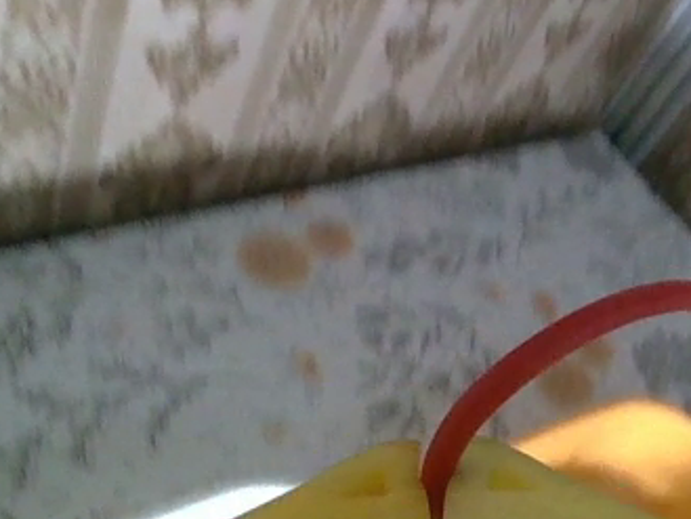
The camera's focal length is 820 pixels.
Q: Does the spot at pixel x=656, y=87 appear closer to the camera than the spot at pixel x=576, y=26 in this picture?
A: No.
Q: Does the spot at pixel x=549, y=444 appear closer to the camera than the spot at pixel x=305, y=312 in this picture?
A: Yes.
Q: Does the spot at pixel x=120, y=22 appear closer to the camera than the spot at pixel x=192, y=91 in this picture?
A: Yes.
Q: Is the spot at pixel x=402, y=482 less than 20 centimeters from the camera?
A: Yes.
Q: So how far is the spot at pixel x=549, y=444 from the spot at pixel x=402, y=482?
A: Approx. 30.7 centimeters.
